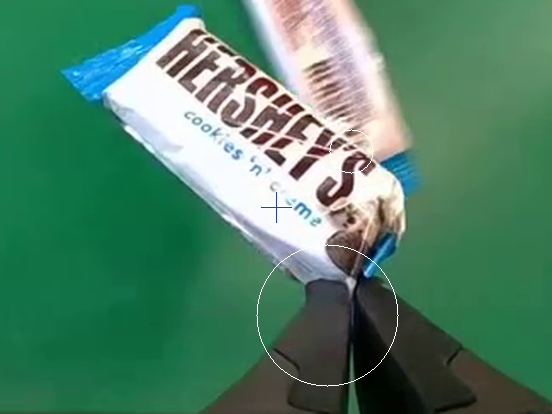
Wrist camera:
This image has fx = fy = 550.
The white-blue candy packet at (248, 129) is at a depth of 118 millimeters.
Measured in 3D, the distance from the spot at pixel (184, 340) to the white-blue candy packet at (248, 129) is 73 millimeters.
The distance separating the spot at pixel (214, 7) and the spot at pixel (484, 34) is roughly 99 millimeters.
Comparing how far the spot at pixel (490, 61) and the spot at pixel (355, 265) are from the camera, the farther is the spot at pixel (490, 61).
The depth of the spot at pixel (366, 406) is 87 millimeters.
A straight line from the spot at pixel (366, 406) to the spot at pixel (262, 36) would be 123 millimeters long.
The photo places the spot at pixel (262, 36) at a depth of 173 millimeters.
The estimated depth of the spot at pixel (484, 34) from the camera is 198 millimeters.
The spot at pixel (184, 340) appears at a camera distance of 161 millimeters.
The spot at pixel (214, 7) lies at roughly 171 millimeters from the camera.
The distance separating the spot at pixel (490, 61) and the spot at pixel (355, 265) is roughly 130 millimeters.
